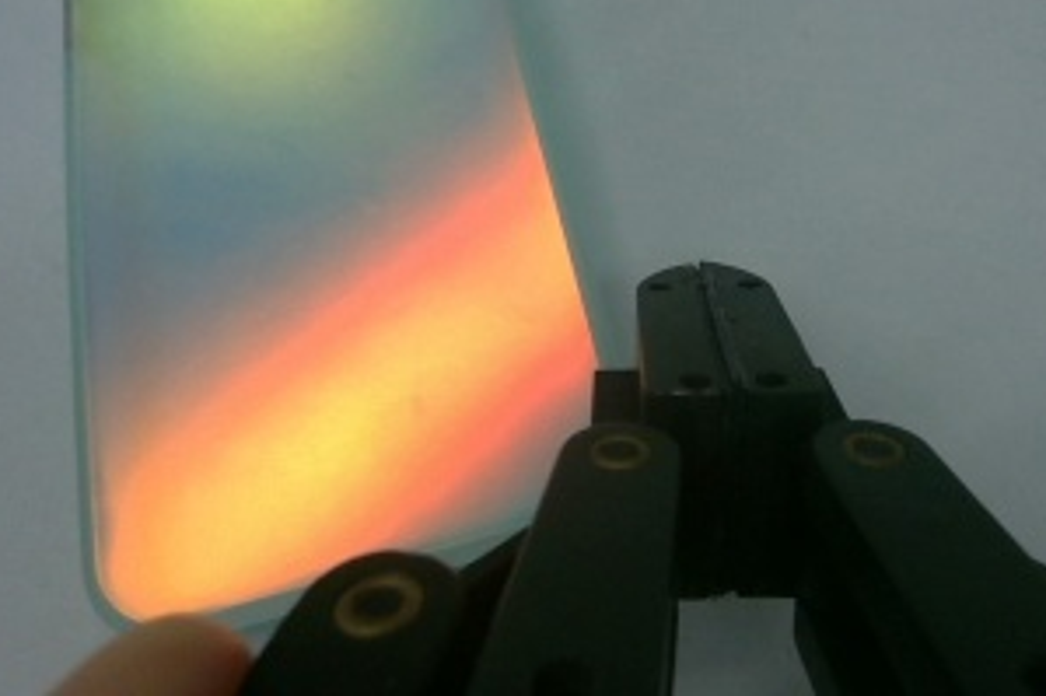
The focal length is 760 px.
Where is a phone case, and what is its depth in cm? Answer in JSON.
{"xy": [334, 354], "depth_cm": 11.7}
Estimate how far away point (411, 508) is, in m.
0.091
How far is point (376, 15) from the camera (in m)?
0.137
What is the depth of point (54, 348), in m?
0.118
